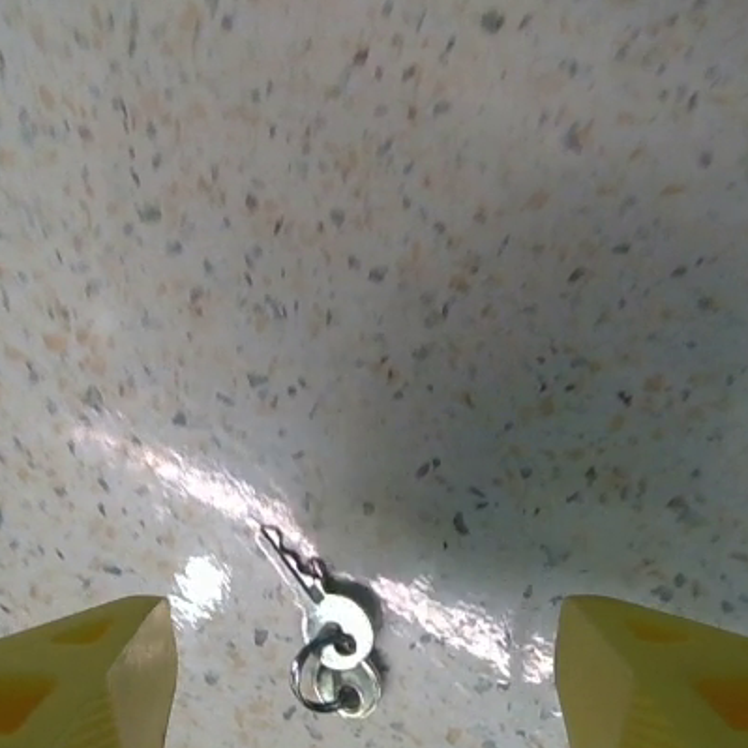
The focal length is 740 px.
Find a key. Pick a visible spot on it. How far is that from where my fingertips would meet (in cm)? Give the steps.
Where the fingertips would meet: at (364, 632), depth ≈ 9.3 cm
Key: at (306, 576), depth ≈ 14.0 cm
Forward = object depth − fingertip depth = 14.0 − 9.3 = 4.7 cm
Right of the fingertips ≈ -1.0 cm
Down from the fingertips ≈ 0.7 cm
Distance = √(forward² + right² + down²) = √(4.7² + (-1.0)² + 0.7²) = 4.9 cm
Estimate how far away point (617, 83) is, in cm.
12.0
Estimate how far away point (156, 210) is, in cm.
14.0
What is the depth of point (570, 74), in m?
0.121
